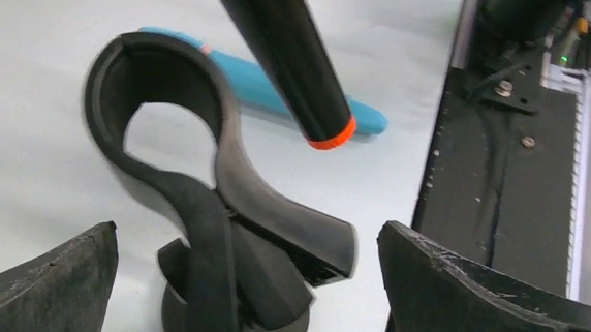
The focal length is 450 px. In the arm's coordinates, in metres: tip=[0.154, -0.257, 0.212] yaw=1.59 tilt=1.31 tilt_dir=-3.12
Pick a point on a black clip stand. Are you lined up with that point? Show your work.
Black clip stand: at (224, 238)
Going straight down, the gripper lands at: (247, 233)
Offset right in the picture ≈ -0.006 m
Offset up in the picture ≈ -0.010 m
Picture right, in the arm's axes = (cos(yaw), sin(yaw)) = (cos(1.59), sin(1.59)) = (-0.019, 1.000)
Picture up, in the arm's axes = (-sin(yaw), cos(yaw)) = (-1.000, -0.019)
Move = offset right * picture right + offset up * picture up = -0.006 * (-0.019, 1.000) + (-0.010) * (-1.000, -0.019) = (0.010, -0.006) m
Target = tip + move = (0.154, -0.257) + (0.010, -0.006) = (0.164, -0.263) m
Distance to move = sqrt(0.010^2 + (-0.006)^2) = 0.012 m
Lined up (within 0.02 m)? 0.012 < 0.02, so yes
